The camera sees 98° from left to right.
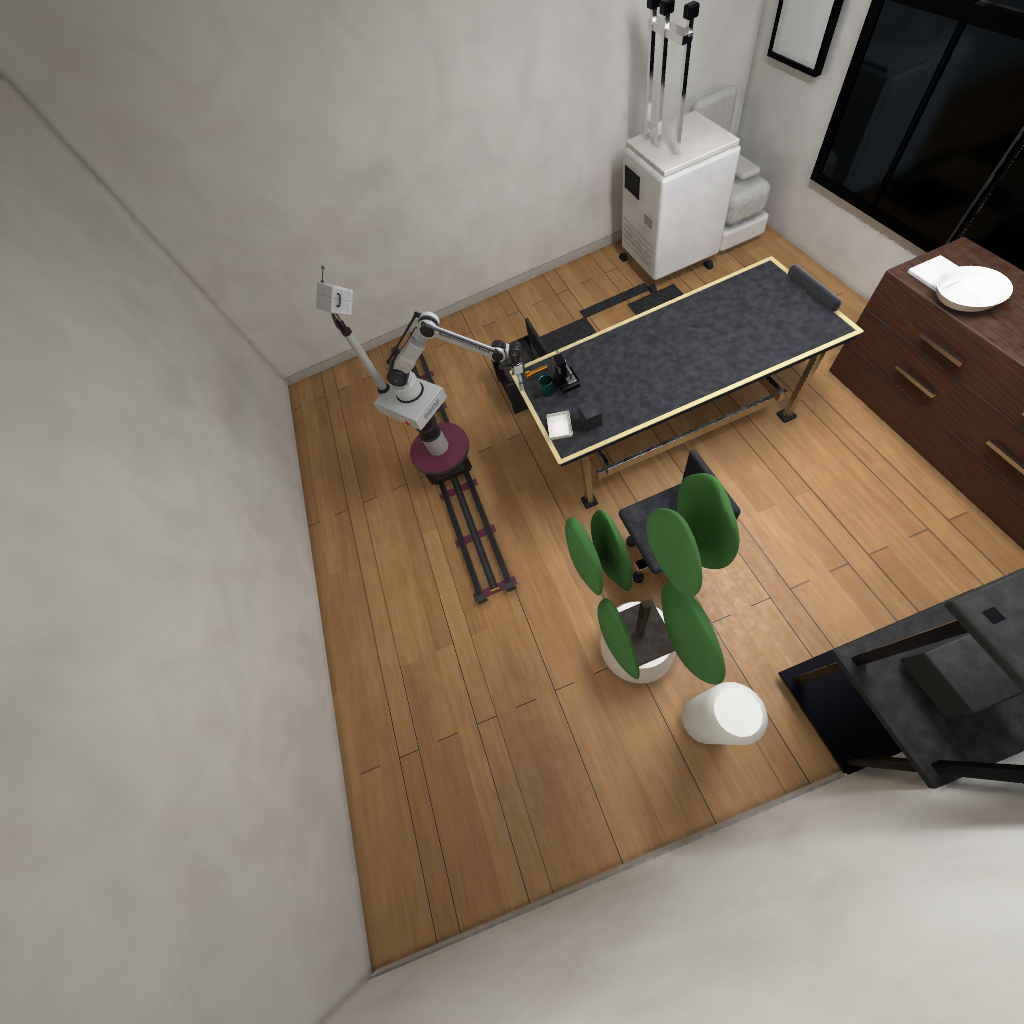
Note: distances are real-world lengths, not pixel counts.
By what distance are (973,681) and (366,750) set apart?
9.663 ft

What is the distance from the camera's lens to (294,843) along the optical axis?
2.147 m

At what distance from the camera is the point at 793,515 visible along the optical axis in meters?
2.890

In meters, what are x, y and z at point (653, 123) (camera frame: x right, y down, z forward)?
(1.200, -3.295, 3.753)

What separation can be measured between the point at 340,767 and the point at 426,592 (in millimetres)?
1183

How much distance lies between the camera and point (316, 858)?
2.242 metres

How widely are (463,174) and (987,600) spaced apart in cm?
415.0

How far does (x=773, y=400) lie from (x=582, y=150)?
2678 millimetres

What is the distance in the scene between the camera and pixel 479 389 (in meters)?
3.968

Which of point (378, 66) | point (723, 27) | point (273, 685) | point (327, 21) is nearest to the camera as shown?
point (273, 685)

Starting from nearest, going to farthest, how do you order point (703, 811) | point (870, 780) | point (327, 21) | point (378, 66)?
point (870, 780), point (703, 811), point (327, 21), point (378, 66)

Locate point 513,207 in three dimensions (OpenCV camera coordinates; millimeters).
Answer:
(13, -2689, 3908)

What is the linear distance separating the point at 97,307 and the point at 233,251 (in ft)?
4.637

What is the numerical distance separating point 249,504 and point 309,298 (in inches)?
81.60

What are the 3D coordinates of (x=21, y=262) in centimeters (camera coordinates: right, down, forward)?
(-225.8, -114.9, 203.7)

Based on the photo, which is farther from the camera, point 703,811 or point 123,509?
point 703,811

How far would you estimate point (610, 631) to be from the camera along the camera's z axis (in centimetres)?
164.4

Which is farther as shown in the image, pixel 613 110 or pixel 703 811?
pixel 613 110

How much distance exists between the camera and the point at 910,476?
285.0cm

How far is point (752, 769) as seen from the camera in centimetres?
233.4

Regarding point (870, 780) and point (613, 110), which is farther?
point (613, 110)

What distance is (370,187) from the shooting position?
3.424 m

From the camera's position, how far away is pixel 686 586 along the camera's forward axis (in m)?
1.202
